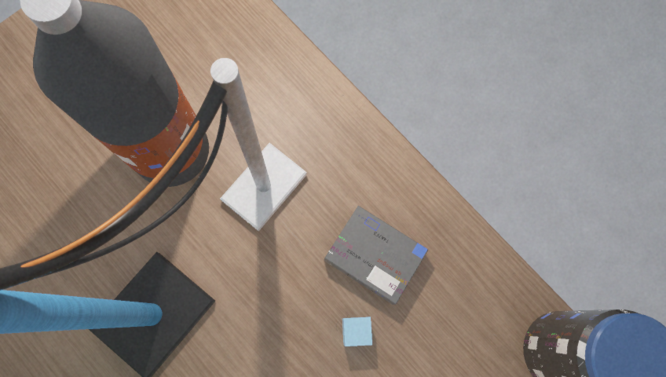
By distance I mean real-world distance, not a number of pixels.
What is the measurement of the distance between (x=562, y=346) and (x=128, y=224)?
1.279ft

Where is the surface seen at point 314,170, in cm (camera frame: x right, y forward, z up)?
(-2.1, 64.3, 2.0)

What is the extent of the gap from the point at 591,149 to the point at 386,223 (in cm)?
90.9

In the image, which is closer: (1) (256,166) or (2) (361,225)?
(1) (256,166)

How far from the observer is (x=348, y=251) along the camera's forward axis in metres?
0.60

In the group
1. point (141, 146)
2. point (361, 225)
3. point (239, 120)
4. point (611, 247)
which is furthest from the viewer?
point (611, 247)

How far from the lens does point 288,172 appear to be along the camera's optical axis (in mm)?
626

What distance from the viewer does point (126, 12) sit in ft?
1.36

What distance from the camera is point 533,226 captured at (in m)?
1.27

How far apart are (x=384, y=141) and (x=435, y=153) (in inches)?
26.46

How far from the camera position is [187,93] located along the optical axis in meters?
0.66

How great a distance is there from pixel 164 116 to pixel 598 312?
1.358ft

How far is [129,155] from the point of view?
511 millimetres

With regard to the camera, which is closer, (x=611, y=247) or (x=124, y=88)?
(x=124, y=88)

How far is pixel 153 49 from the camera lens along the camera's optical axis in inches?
16.43

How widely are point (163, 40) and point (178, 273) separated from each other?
0.912 ft

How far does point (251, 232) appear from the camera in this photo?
24.60 inches

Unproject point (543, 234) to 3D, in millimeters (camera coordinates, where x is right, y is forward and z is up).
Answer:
(473, 1271, -103)

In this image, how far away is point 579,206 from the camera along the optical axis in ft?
4.23

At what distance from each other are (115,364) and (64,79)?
33.1cm

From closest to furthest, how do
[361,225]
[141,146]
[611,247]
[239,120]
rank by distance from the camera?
[239,120], [141,146], [361,225], [611,247]

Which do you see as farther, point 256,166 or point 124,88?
point 256,166

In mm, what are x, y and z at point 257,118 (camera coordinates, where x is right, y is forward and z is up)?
(-87, 654, 81)
